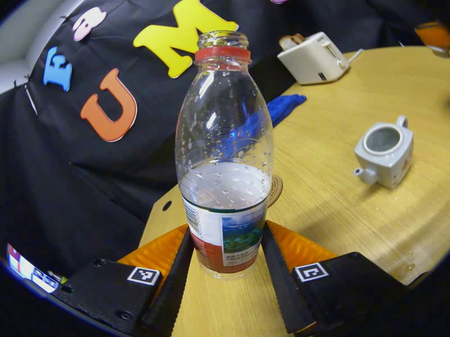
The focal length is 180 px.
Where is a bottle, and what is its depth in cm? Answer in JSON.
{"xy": [223, 135], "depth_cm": 8.9}
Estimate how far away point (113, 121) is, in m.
0.659
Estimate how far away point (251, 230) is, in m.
0.107
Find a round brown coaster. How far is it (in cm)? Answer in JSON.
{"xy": [275, 190], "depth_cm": 30.6}
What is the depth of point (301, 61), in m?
0.472
